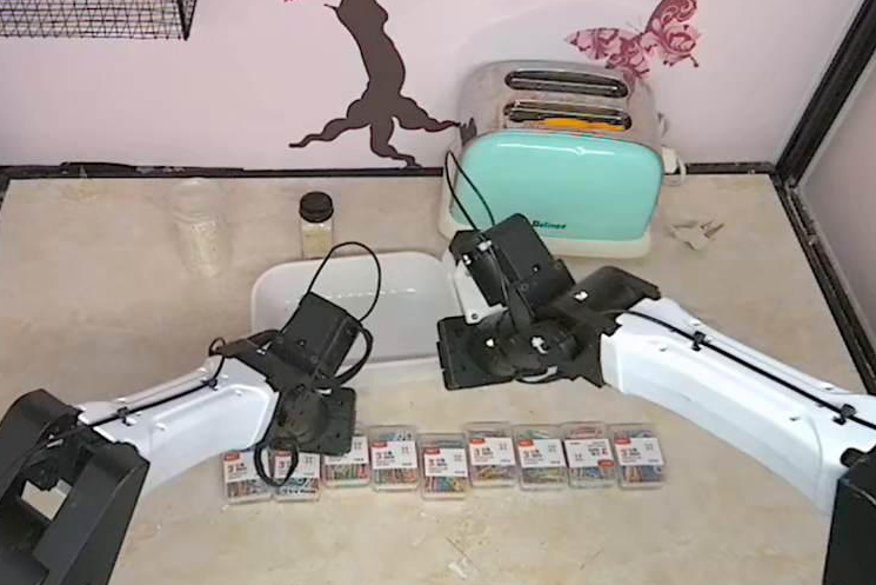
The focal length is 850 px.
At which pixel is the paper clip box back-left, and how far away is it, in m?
(349, 469), 0.930 m
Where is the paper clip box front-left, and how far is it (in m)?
(393, 450), 0.933 m
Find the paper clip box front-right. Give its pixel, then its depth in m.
(641, 461), 0.925 m
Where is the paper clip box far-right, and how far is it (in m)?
(492, 445), 0.936 m
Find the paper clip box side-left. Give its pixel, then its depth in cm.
(445, 461), 92.1 cm
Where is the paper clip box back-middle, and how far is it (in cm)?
(590, 452), 93.2 cm
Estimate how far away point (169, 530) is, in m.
0.905
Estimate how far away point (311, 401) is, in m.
0.728
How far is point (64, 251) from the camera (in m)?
1.162
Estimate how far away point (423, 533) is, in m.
0.903
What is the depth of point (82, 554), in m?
0.478
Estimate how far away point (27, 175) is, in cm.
126.5
